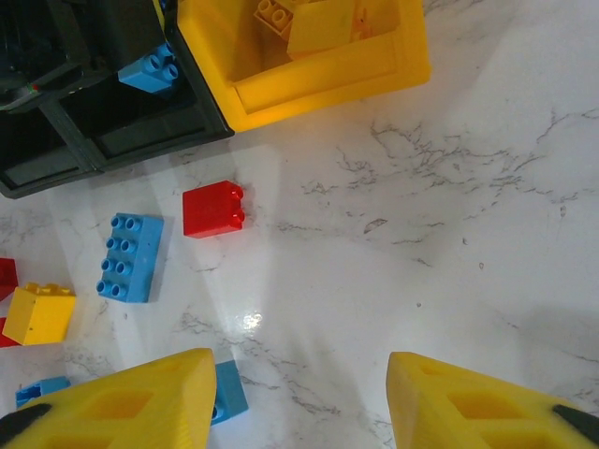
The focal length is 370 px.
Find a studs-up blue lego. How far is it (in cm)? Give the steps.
Pixel: (129, 262)
Edge pixels: (120, 300), (138, 215)
Span in pixels = √((138 − 120)² + (300 − 215)²) = 87 px
Physical span ≈ 6.2 cm
Distance from the camera = focal length × physical span ÷ span in pixels = 370 × 6.2 ÷ 87 = 26.4 cm
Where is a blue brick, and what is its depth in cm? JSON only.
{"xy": [229, 404], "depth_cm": 21.2}
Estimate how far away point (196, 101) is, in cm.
22.7
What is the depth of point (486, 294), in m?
0.182
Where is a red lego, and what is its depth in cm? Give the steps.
Pixel: (212, 212)
Edge pixels: (207, 185), (217, 233)
Span in pixels = √((217 − 207)² + (233 − 185)²) = 49 px
Physical span ≈ 3.4 cm
Distance from the camera = focal length × physical span ÷ span in pixels = 370 × 3.4 ÷ 49 = 25.7 cm
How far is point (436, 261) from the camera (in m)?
0.195
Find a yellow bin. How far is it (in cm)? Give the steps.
Pixel: (260, 88)
Edge pixels: (198, 65), (429, 65)
Span in pixels = 429 − 198 = 231 px
Physical span ≈ 12.5 cm
Distance from the camera = focal length × physical span ÷ span in pixels = 370 × 12.5 ÷ 231 = 20.0 cm
